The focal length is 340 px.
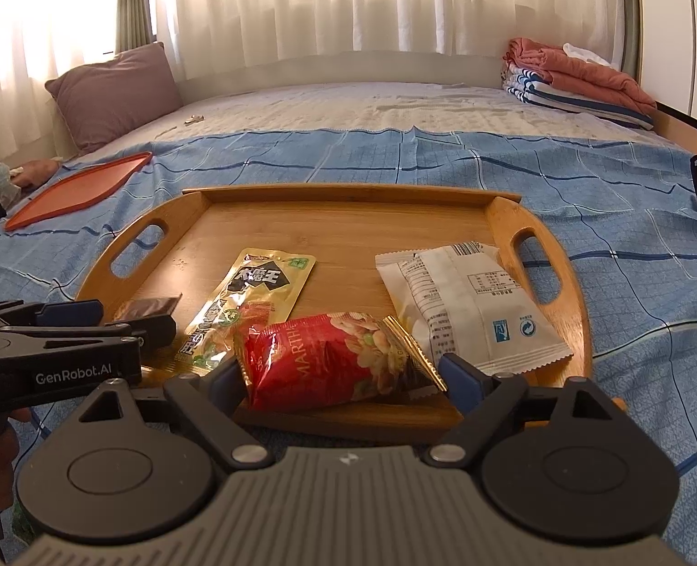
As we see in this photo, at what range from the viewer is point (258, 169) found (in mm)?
451

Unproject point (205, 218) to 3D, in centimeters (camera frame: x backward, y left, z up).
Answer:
(-33.7, 15.3, 6.9)

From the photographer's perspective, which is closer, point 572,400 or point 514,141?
point 572,400

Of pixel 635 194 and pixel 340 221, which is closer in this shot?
pixel 340 221

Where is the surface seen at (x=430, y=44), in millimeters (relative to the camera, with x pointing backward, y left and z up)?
(-1120, -338, 983)

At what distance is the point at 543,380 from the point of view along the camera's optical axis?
0.517 ft

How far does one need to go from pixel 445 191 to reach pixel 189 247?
0.255 meters

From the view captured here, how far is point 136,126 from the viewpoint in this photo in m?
1.125

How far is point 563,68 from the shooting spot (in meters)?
0.768

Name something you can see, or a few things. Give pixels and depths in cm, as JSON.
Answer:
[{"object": "crosswise red nut packet", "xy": [331, 362], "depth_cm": 14.0}]

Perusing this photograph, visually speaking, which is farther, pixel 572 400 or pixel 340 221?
pixel 340 221

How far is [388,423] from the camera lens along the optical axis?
0.462 ft

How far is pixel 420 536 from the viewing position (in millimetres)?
38

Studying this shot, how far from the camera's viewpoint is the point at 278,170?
1.446ft

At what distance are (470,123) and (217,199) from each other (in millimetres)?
581

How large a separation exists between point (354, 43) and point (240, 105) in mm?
571

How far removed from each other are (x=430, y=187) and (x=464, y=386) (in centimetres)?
26.4

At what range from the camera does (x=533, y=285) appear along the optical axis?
9.19 inches
